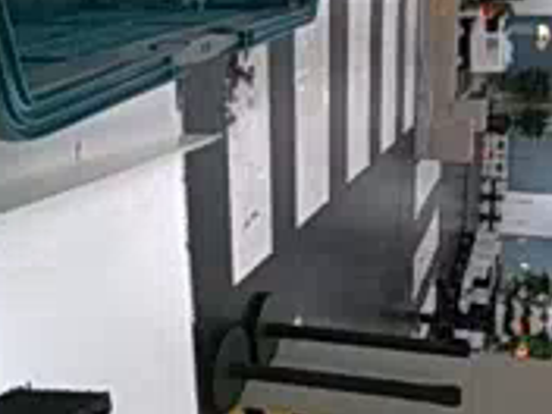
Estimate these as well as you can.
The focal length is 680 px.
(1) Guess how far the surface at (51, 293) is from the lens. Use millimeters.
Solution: The depth is 475 mm.
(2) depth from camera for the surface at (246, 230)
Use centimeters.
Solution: Approximately 274.1 cm.
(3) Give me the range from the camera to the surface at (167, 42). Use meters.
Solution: That's 0.314 m.
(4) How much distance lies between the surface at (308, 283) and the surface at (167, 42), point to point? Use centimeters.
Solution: About 331.6 cm apart.
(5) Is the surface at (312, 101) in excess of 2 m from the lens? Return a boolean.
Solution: true
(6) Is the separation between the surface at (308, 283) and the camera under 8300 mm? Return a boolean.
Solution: true
